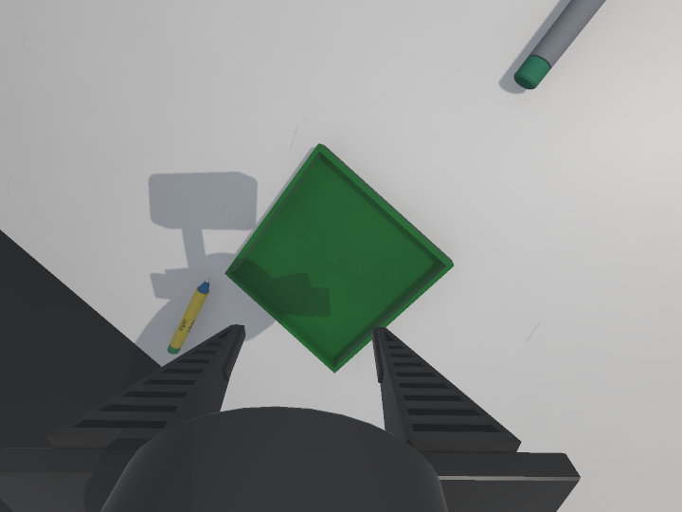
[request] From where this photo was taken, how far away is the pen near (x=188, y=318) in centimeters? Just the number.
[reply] 26.4
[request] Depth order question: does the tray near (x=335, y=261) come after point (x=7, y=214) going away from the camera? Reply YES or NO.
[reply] NO.
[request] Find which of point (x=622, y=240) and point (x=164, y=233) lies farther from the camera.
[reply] point (x=164, y=233)
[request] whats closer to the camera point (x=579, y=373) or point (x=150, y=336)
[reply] point (x=579, y=373)
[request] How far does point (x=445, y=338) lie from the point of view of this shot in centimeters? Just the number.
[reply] 22.2
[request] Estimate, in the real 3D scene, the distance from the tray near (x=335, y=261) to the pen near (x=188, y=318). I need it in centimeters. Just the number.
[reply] 14.5
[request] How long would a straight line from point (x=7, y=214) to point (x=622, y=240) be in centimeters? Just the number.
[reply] 51.7
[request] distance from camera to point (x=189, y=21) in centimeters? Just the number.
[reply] 20.7
